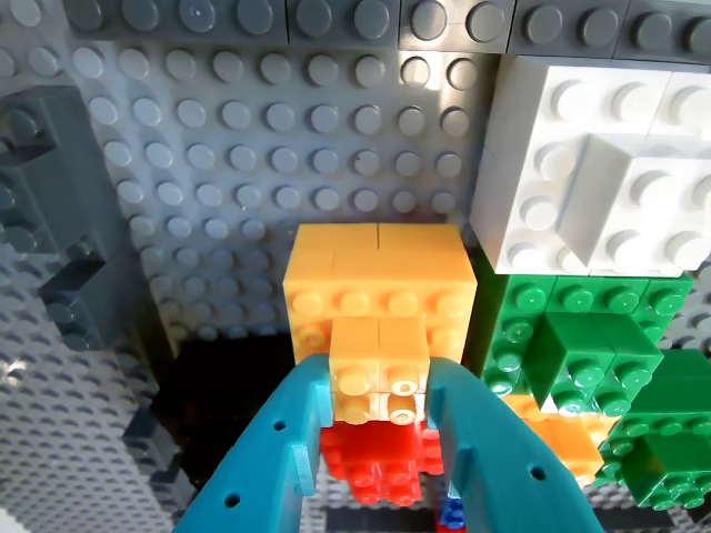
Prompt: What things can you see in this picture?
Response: There are toy building bricks in several colours, a grey studded base, and two teal gripper fingers.

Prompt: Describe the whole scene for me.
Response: A pair of teal gripper fingers reaches in from the bottom of the view and closes around part of an orange brick piece. White, green, red and dark grey studded bricks are arranged around it. A grey baseplate covered in round studs lies behind them.

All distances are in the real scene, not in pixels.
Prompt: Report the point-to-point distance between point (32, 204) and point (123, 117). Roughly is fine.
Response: 2cm

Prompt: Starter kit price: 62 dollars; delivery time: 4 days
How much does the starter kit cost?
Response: 62 dollars

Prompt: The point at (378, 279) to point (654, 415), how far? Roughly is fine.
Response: 7cm

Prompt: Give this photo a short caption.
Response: Teal gripper holding an orange toy brick

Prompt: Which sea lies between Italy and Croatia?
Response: The Adriatic Sea lies between Italy and Croatia.

